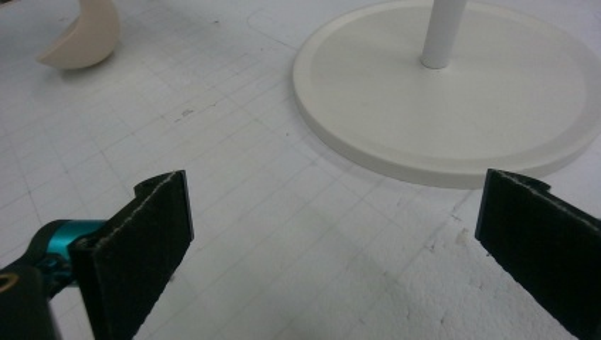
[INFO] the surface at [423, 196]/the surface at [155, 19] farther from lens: surface at [155, 19]
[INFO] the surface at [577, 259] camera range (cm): 6.3
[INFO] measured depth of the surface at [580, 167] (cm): 16.6
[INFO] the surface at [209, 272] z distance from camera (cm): 15.1
